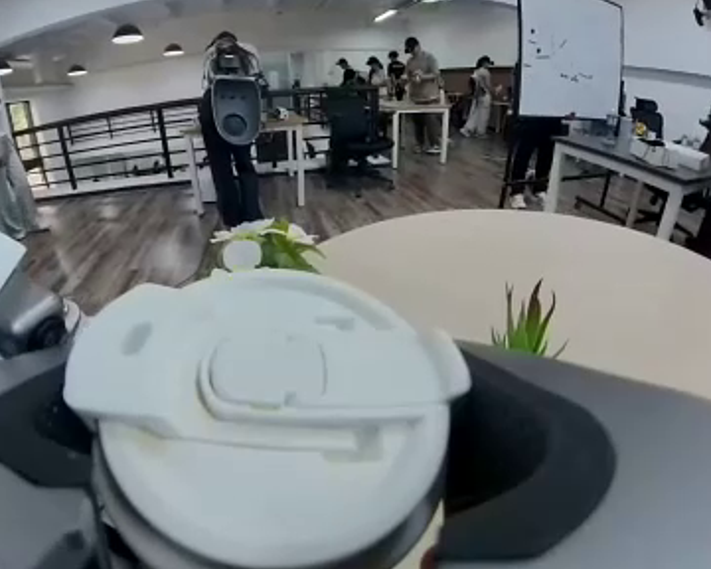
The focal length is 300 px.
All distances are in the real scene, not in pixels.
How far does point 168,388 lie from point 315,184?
2.869m

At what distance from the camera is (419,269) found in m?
0.481

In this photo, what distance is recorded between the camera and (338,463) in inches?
2.73

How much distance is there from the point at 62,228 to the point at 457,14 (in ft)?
18.010

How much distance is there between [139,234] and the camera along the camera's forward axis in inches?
71.96

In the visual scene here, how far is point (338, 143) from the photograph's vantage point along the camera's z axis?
264.9 centimetres

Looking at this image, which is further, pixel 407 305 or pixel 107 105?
pixel 107 105

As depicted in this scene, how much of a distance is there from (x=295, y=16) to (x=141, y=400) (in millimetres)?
4263

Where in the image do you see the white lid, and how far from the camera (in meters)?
(267, 388), 0.072 meters

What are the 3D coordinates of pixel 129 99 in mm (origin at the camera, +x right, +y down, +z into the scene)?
(-2744, -2181, 2467)

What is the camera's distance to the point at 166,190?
8.120 ft

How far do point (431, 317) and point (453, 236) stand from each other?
0.736 feet

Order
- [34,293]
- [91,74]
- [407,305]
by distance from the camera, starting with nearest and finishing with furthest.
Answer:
1. [34,293]
2. [407,305]
3. [91,74]

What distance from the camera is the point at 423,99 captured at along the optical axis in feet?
10.311

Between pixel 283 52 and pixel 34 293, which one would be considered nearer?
pixel 34 293

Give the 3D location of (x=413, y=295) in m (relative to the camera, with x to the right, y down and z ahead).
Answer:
(0.081, 0.016, 0.435)

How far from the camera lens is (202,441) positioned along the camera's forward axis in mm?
61

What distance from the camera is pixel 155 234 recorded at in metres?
1.862
